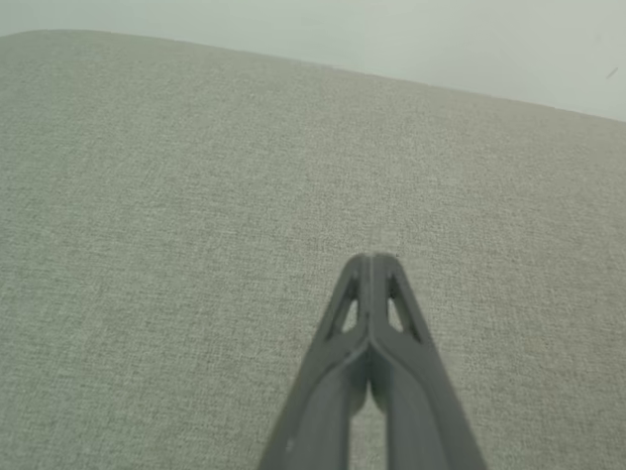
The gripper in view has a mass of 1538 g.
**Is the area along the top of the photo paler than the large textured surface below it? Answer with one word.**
Yes

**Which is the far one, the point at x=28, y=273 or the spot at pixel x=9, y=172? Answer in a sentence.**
The spot at pixel x=9, y=172 is deeper.

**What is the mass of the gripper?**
1538 g

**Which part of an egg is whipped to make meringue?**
The egg white

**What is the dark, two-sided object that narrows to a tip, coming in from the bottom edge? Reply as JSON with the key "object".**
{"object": "gripper"}

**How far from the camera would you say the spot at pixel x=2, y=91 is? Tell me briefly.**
Close to 32.6cm.

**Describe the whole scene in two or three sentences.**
A dark gripper reaches in from the bottom of the photo, with its fingers close together. Behind it is a wide, plain grey-green surface with a fine woven-looking texture. A pale, smooth area runs along the top.

